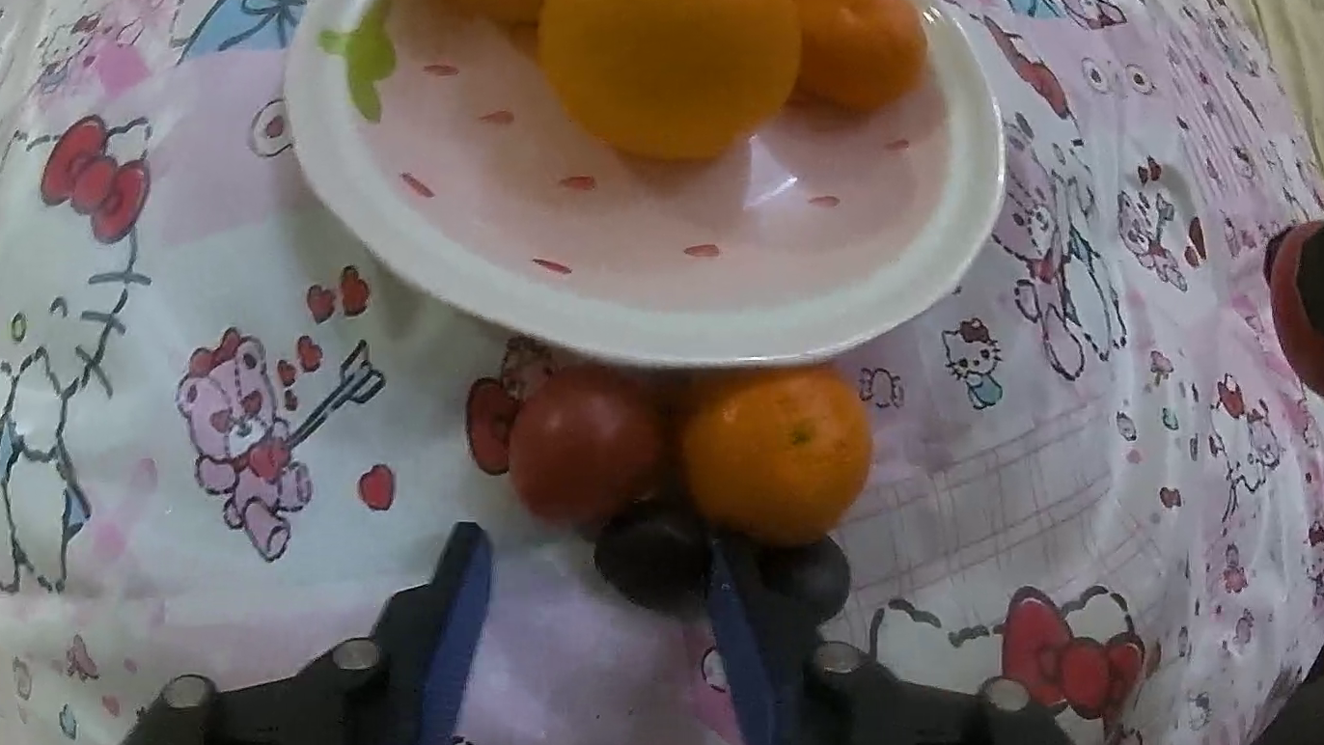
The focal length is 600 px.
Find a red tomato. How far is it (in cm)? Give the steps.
Location: (589, 432)
Endpoints: (510, 445), (662, 445)
Apparent span = 662 - 510 = 152 px
True span ≈ 2.9 cm
Distance from the camera = focal length · true span / apparent span = 600 · 2.9 / 152 = 11.4 cm
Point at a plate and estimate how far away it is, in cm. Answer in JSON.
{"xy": [830, 228], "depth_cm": 14.2}
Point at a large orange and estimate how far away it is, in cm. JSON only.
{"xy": [776, 446], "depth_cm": 10.4}
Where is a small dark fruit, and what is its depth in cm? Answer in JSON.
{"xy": [652, 550], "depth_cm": 11.4}
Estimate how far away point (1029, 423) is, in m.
0.134
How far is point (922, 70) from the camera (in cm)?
13.5
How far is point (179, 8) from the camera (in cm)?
12.7
